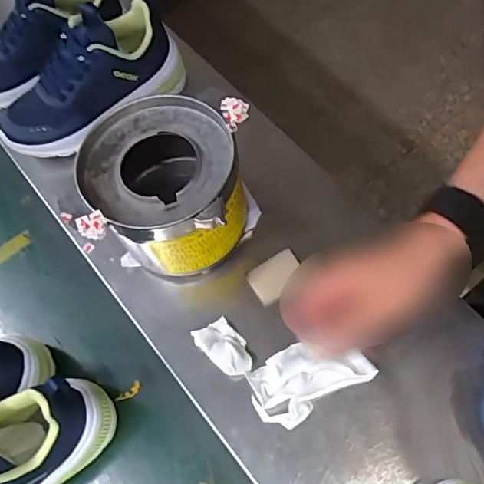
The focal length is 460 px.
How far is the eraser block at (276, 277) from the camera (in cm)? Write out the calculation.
Edge pixels: (254, 291), (299, 262)
Actual span ≈ 5.6 cm
Apparent span = √((299 − 254)² + (291 − 262)²) = 54 px
Depth = focal length × actual span ÷ apparent span = 460 × 5.6 ÷ 54 = 47.7 cm
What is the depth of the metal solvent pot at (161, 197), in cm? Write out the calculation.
Edge pixels: (163, 94), (163, 276)
Actual span ≈ 18.0 cm
Apparent span = 276 − 94 = 182 px
Depth = focal length × actual span ÷ apparent span = 460 × 18.0 ÷ 182 = 45.5 cm
